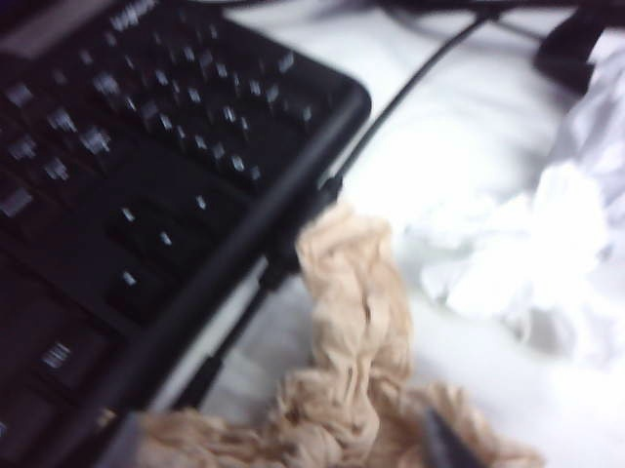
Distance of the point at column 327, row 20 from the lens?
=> 24.2 centimetres
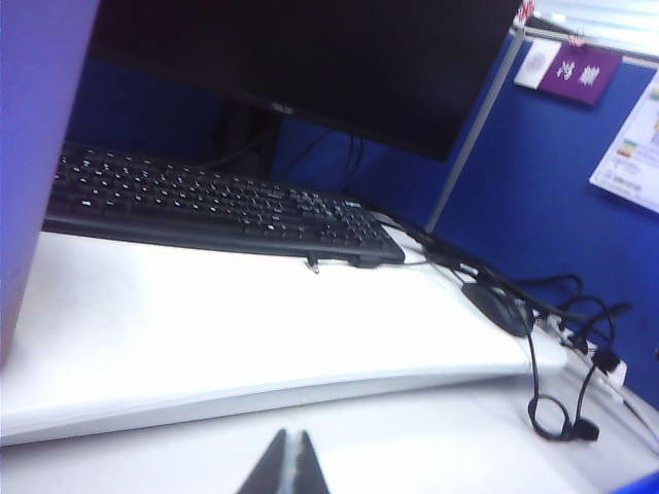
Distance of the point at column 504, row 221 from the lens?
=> 89.0 centimetres
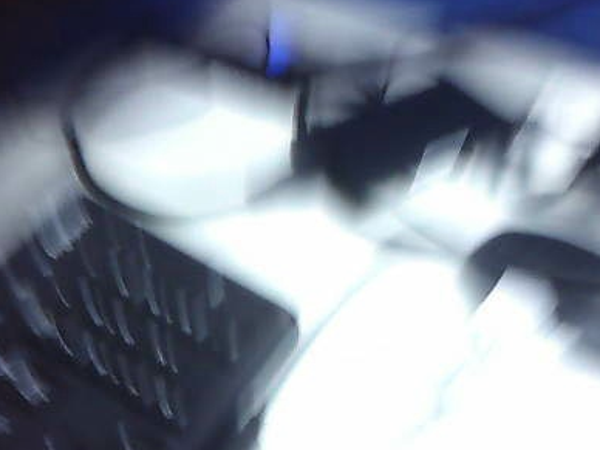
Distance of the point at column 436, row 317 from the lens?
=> 32.6 centimetres
